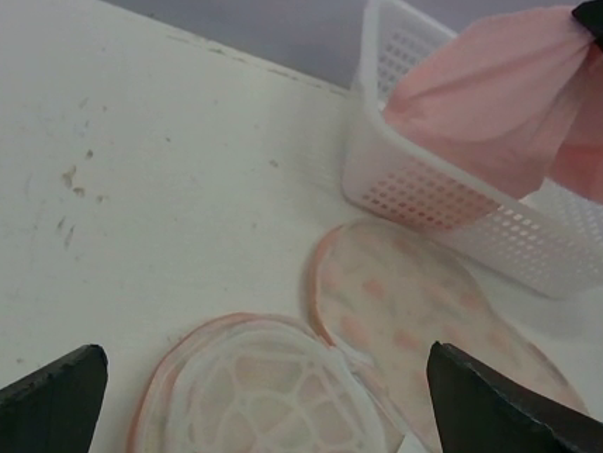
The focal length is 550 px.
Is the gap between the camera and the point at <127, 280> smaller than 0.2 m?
no
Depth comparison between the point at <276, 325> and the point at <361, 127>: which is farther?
the point at <361, 127>
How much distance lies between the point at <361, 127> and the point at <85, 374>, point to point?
0.360 m
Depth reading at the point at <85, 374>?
0.130 m
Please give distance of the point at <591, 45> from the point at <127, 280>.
0.376 m
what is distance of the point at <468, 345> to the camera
0.478 m
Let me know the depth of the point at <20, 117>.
0.400 m
